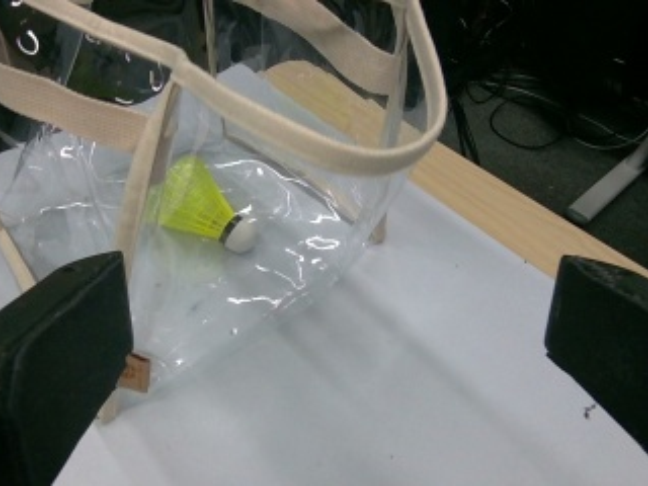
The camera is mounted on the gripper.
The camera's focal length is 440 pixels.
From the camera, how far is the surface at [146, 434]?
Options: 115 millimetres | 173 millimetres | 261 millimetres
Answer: 261 millimetres
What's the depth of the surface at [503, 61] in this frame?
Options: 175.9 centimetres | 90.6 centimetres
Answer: 175.9 centimetres
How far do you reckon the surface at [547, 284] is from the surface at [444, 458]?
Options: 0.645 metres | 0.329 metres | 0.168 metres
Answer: 0.168 metres
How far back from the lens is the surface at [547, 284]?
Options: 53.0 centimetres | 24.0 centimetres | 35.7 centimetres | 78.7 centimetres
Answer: 35.7 centimetres
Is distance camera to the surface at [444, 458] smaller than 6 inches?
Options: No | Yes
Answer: No
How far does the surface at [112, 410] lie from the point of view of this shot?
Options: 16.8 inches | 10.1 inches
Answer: 10.1 inches
